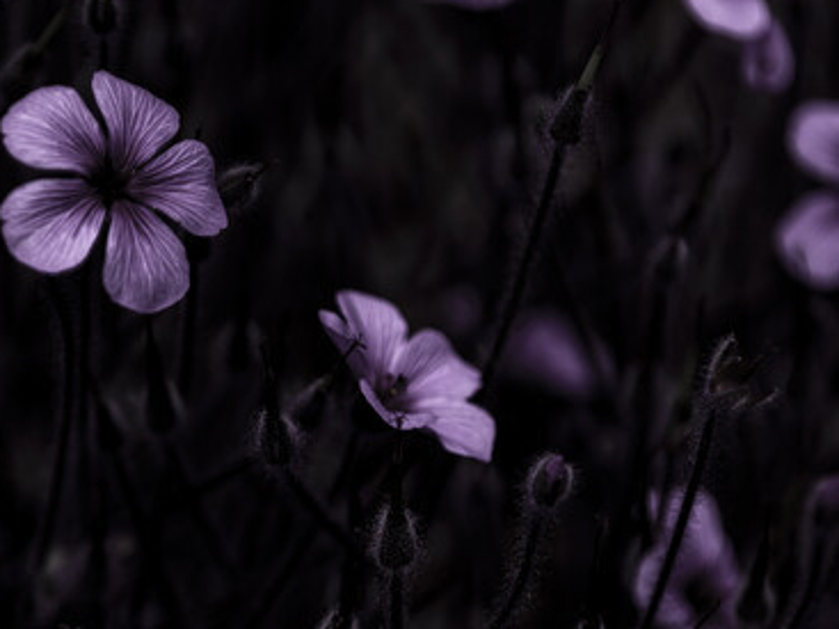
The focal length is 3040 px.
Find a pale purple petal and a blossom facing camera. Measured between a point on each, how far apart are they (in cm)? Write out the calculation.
Pale purple petal: pixel (145, 261), depth ≈ 41.0 cm
Blossom facing camera: pixel (108, 188), depth ≈ 42.1 cm
Difference across the image ≈ 1.2 cm
Depth difference = 42.1 - 41.0 = 1.1 cm
Distance = √(difference across the image² + depth difference²) = √(1.2² + 1.1²) = 1.6 cm
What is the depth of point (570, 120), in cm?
42.9
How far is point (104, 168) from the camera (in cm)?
42.1
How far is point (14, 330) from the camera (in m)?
0.533
